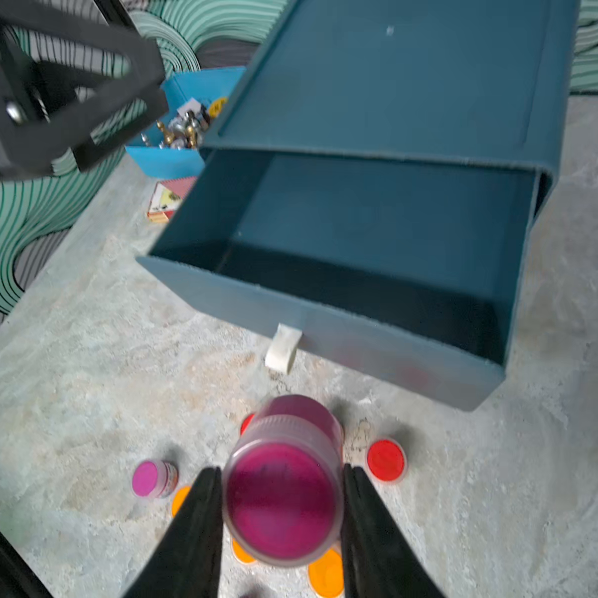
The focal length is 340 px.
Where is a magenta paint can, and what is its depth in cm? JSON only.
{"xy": [157, 474], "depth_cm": 32.6}
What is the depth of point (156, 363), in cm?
42.5
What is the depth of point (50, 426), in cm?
43.4
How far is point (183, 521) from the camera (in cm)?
6.7
